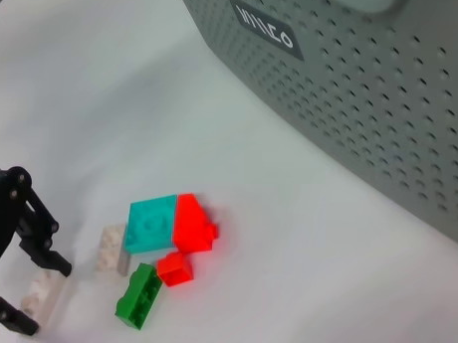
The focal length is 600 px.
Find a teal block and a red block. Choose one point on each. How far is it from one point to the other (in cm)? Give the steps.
Teal block: at (150, 224), depth ≈ 35.3 cm
Red block: at (174, 267), depth ≈ 32.3 cm
Offset in the image plane ≈ 2.3 cm
Depth offset = 35.3 - 32.3 = 3.0 cm
Total distance = √(offset in the image plane² + depth offset²) = √(2.3² + 3.0²) = 3.8 cm
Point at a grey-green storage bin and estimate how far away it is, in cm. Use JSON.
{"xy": [393, 79], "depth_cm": 22.1}
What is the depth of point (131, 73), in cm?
47.1
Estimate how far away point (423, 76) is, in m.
0.205
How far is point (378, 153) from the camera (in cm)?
27.5
